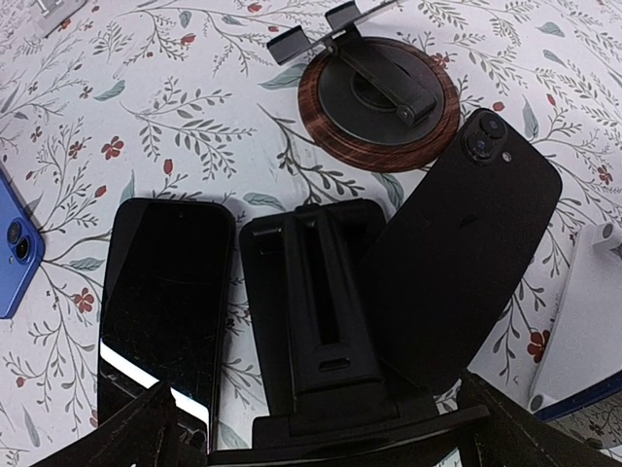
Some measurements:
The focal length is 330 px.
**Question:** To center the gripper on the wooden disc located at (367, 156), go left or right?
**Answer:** Right

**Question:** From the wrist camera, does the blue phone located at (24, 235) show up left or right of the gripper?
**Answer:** Left

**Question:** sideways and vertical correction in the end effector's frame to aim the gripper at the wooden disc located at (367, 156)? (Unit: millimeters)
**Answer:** 27 mm right, 52 mm up

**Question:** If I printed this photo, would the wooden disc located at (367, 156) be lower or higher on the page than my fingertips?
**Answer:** Higher

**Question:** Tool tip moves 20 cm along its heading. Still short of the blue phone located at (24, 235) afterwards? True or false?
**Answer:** False

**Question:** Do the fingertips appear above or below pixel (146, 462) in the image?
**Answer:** Above

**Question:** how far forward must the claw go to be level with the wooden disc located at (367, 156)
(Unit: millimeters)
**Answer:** Approximately 100 mm

